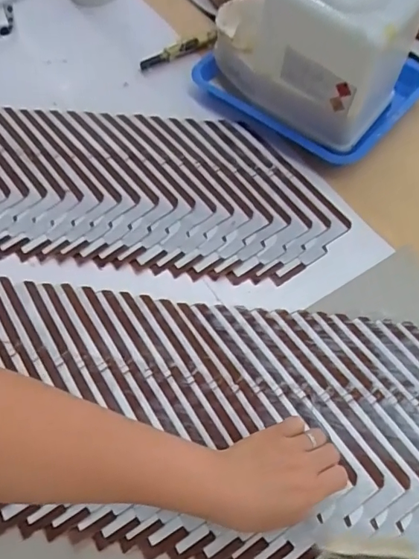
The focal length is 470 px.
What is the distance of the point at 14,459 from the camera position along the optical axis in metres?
0.286

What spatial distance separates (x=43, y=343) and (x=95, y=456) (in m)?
0.230

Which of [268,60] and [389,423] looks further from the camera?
[268,60]

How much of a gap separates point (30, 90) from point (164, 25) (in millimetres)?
275

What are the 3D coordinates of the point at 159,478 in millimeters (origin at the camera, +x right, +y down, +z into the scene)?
(-34, 137, 322)

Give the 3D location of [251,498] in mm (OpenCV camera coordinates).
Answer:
(31, 162, 342)

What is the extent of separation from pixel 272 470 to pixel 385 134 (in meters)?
0.440

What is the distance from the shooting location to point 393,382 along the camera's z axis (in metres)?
0.454

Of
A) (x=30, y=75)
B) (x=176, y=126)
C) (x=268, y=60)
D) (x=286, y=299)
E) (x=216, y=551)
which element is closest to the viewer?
(x=216, y=551)

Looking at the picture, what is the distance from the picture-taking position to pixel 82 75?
2.859 feet

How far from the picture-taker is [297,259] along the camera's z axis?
1.798 ft

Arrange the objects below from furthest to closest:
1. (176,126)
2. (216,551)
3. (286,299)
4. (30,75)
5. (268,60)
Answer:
(30,75) > (176,126) > (268,60) > (286,299) > (216,551)

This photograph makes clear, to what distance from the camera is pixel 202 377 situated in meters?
0.473

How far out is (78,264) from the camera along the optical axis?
1.879ft

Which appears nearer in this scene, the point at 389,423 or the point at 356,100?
the point at 389,423

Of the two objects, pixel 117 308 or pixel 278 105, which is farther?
pixel 278 105

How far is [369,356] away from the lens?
1.565ft

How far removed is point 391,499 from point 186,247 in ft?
1.119

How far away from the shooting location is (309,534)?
40.3cm

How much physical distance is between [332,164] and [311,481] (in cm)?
39.3

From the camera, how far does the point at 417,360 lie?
467 mm

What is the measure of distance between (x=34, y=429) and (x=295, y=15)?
483 millimetres

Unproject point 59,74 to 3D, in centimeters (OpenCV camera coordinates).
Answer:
(-26.3, -35.8, 86.5)
